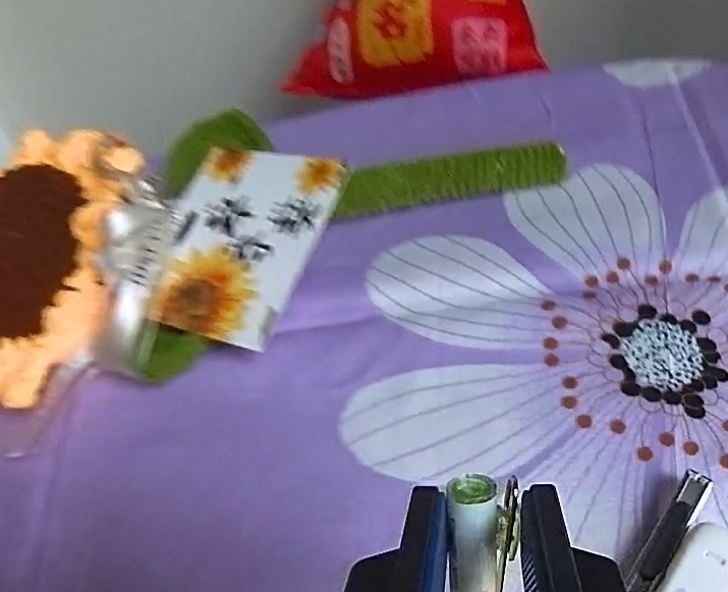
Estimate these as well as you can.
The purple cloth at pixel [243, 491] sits 0.251m from the camera.
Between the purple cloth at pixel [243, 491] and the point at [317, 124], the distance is 0.233m.
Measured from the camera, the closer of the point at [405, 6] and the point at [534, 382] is the point at [534, 382].
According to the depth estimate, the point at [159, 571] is 0.239m from the camera.
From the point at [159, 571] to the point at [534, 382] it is 0.177m.
